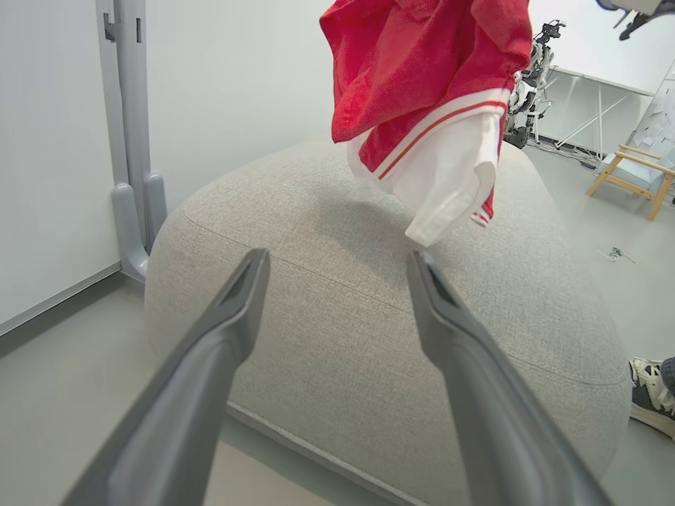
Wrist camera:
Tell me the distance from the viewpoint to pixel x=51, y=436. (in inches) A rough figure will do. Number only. 17
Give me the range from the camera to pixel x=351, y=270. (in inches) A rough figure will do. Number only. 13
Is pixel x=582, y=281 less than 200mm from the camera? no
